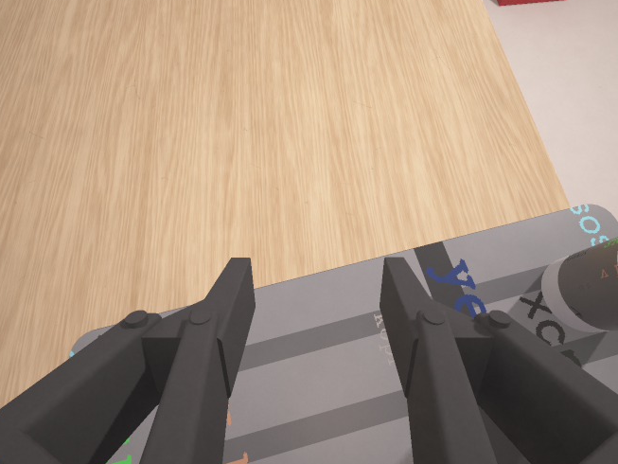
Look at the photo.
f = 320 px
Please identify which of the bottle at 606,284 and the spot at pixel 203,32 is nearest the camera. Use a full sentence. Comparing how far the bottle at 606,284 and the spot at pixel 203,32 are from the camera, the nearer is the bottle at 606,284.
does the spot at pixel 603,250 sit further than 10 centimetres away from the lens
(yes/no) yes
what's the real distance the spot at pixel 267,137 to the bottle at 606,284
(Unit: centimetres) Use a full sentence. The spot at pixel 267,137 and the bottle at 606,284 are 21.7 centimetres apart.
how far is it the spot at pixel 435,69 to the spot at pixel 603,250
(Unit: centimetres) Use a full sentence. From the spot at pixel 435,69 to the spot at pixel 603,250 it is 18.0 centimetres.
